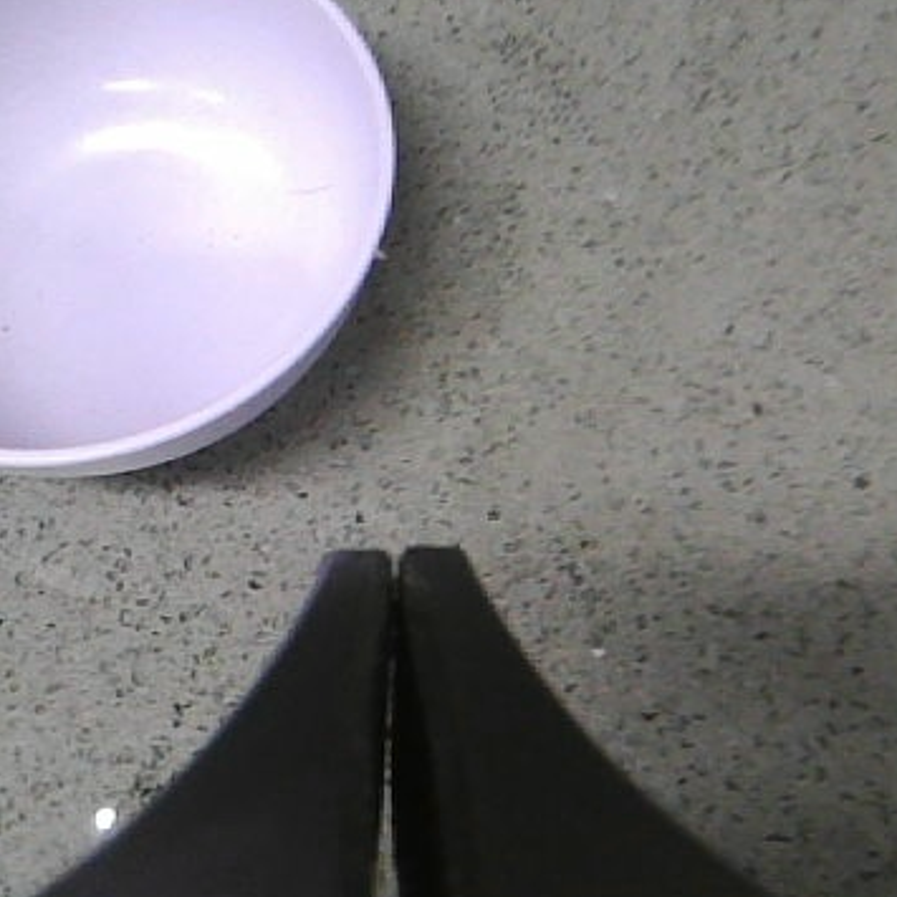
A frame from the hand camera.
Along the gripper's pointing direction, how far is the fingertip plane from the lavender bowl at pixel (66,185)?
~20.3 centimeters.
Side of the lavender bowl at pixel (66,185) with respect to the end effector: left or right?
Left.
